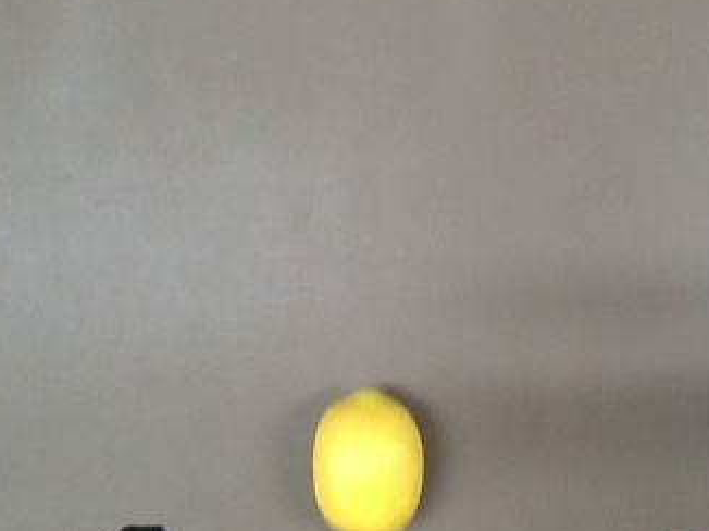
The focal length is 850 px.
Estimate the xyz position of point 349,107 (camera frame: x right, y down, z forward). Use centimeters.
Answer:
(-0.2, -9.7, 52.5)

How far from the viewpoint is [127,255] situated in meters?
0.534

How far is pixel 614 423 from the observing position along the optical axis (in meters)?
0.505

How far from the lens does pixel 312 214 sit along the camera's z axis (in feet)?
1.722

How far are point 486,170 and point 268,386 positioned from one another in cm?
18.7

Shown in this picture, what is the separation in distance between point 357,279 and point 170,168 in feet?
0.435

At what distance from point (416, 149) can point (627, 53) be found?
0.479ft

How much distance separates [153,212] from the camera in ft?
1.750

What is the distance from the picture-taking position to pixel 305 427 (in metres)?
0.522

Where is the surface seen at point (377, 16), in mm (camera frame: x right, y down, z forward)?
(15, -155, 525)

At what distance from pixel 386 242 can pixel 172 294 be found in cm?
13.3

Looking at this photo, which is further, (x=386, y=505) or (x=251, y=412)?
(x=251, y=412)

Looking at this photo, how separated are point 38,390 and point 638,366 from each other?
365 millimetres

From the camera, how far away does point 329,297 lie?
52.3 cm

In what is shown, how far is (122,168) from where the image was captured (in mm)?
536

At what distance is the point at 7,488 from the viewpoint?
537mm

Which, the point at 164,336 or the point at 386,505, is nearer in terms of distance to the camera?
the point at 386,505

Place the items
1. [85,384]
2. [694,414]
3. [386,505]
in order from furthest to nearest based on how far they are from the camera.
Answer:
1. [85,384]
2. [694,414]
3. [386,505]

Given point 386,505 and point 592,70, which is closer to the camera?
point 386,505

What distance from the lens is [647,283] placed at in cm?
50.6

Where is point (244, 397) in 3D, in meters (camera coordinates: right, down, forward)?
(-0.065, 0.080, 0.526)

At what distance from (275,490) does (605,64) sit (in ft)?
1.091

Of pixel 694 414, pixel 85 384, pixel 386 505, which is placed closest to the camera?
pixel 386 505
